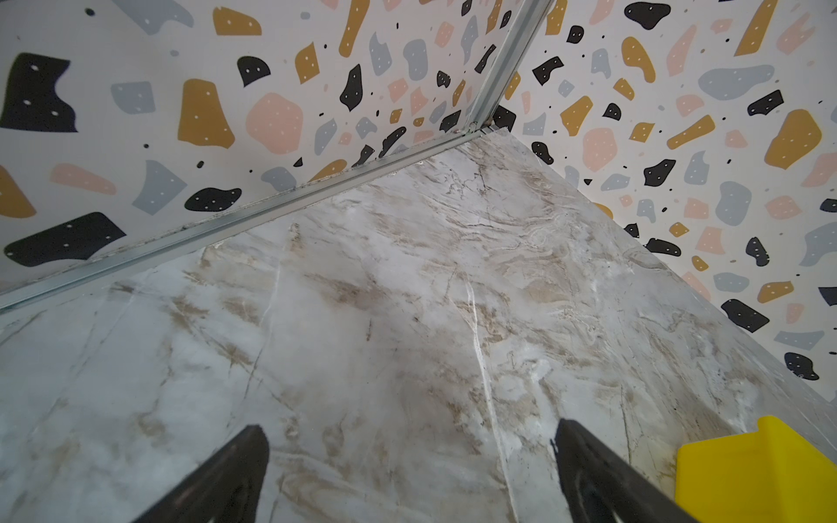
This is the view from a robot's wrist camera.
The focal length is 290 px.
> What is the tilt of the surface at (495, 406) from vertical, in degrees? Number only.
90
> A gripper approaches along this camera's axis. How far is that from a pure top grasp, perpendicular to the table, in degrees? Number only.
43
